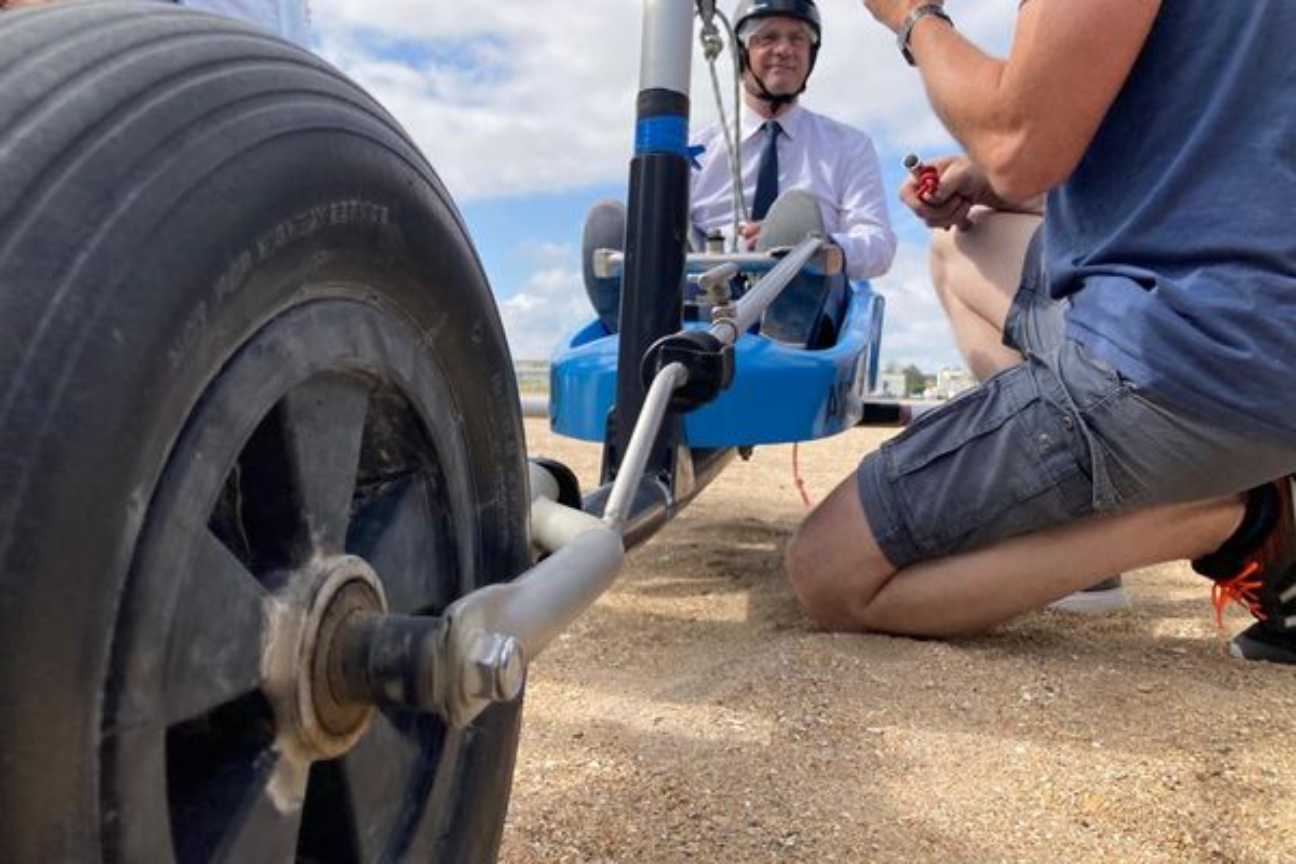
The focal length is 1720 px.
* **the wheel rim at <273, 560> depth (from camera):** 63 cm
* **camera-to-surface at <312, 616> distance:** 62 cm
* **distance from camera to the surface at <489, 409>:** 71 cm
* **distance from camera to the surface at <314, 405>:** 63 cm
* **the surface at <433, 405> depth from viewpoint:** 68 cm
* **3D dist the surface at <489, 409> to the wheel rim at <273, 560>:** 13 cm
